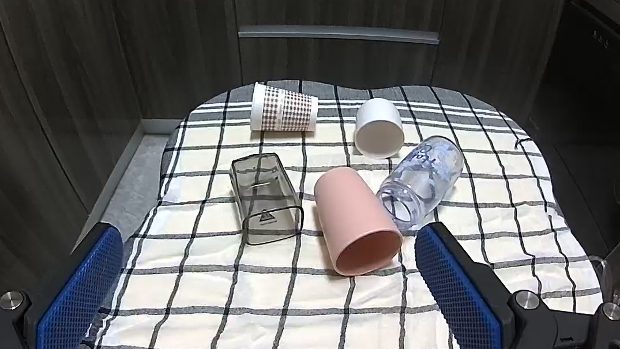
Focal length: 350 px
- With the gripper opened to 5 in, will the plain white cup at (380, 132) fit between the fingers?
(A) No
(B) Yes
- B
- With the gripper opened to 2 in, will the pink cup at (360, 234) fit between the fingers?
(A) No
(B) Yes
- A
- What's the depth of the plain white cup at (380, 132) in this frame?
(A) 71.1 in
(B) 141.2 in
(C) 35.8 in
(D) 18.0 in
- D
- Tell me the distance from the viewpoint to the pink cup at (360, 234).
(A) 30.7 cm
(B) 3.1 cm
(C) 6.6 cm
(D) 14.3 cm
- A
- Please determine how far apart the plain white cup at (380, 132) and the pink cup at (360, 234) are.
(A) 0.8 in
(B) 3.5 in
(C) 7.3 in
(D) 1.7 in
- C
